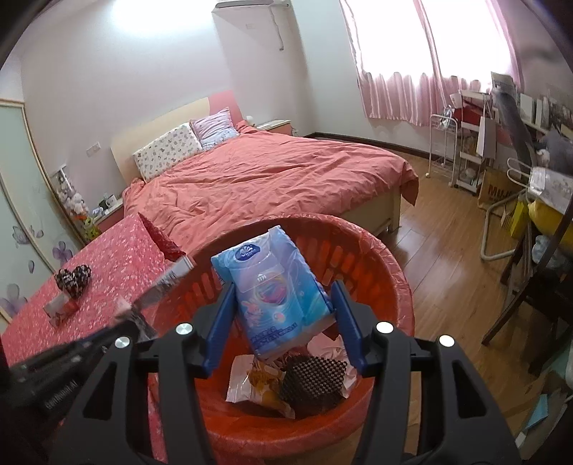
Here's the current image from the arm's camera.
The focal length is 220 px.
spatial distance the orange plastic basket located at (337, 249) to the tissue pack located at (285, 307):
17.5 cm
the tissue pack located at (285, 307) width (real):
4.3 cm
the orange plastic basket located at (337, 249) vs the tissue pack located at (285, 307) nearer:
The tissue pack
